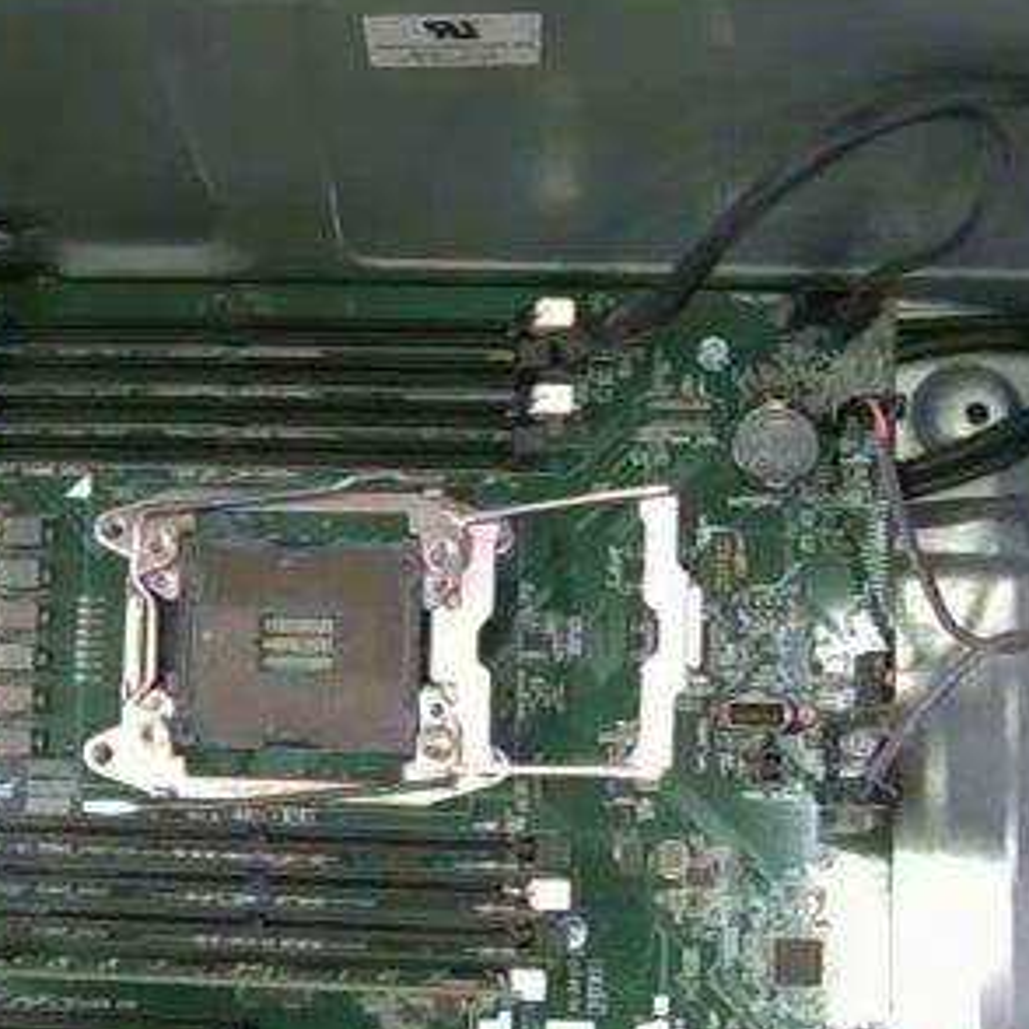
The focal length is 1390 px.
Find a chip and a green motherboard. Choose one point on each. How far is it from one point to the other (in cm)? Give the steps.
Chip: pixel (299, 631), depth ≈ 33.2 cm
Green motherboard: pixel (292, 712), depth ≈ 33.1 cm
Offset across the image ≈ 1.9 cm
Depth offset = 33.2 − 33.1 = 0.1 cm
Total distance = √(offset across the image² + depth offset²) = √(1.9² + 0.1²) = 1.9 cm
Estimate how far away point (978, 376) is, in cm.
34.4
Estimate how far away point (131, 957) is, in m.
0.331
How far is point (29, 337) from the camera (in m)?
0.337
